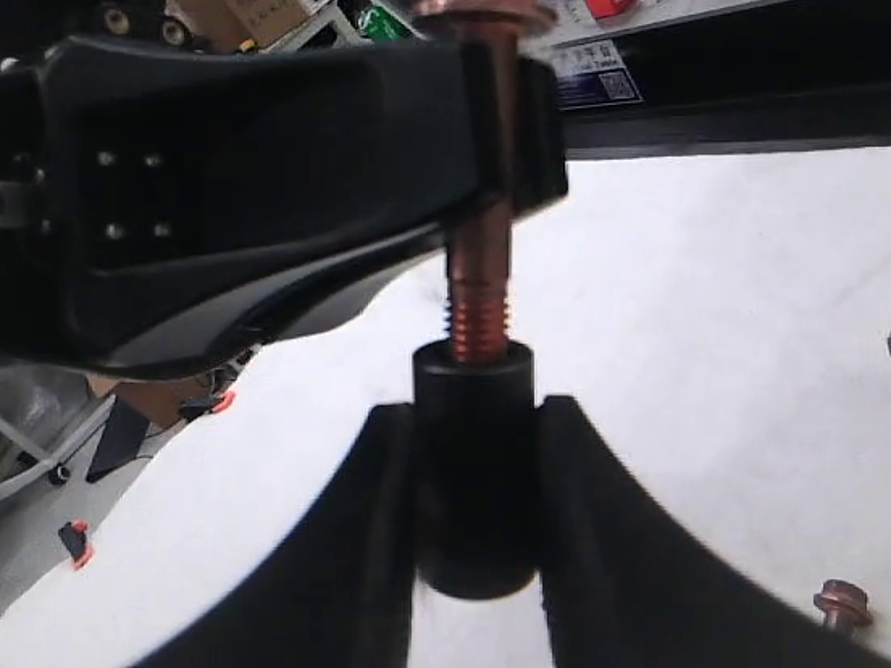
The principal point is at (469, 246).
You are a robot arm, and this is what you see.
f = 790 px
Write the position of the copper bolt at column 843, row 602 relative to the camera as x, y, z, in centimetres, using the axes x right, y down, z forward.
(13.0, 12.5, 28.0)

